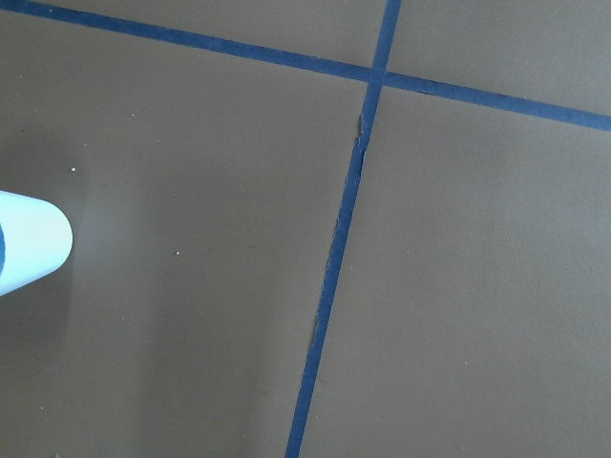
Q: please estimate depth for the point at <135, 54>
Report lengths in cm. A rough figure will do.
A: Approx. 32 centimeters
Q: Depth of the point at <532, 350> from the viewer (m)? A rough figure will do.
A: Approx. 0.32 meters
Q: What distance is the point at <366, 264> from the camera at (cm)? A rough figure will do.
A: Approx. 32 centimeters
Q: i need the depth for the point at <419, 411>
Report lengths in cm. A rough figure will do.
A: Approx. 33 centimeters
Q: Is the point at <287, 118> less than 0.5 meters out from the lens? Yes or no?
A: Yes
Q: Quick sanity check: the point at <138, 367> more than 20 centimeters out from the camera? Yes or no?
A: Yes
